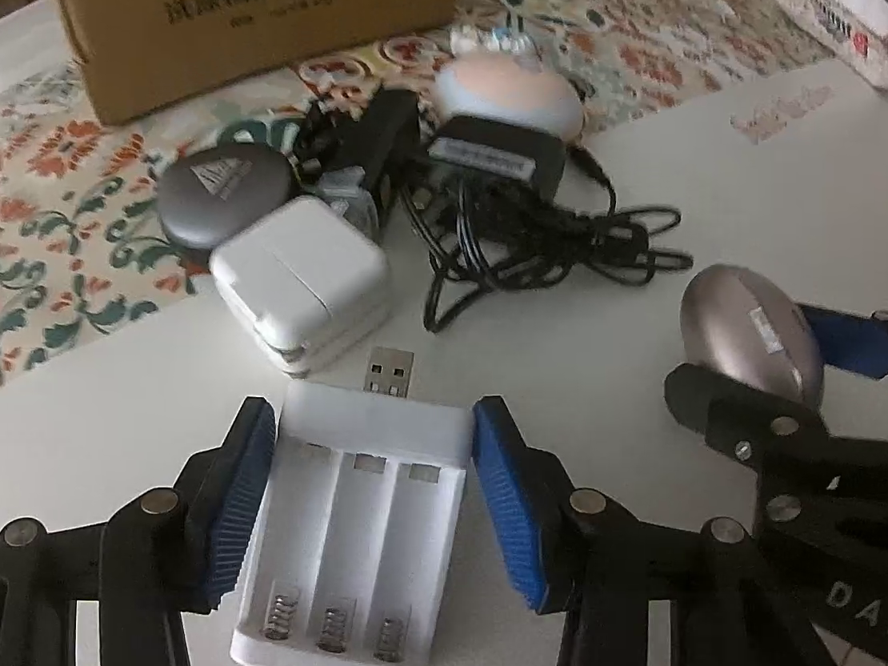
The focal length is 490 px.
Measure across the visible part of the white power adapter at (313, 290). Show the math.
True size ≈ 4.9 cm
Endpoints: (262, 218), (352, 345)
Size in pixels = √((352 − 262)² + (345 − 218)²) = 156 px
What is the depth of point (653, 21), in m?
0.334
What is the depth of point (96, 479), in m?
0.129
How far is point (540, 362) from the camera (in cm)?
15.2
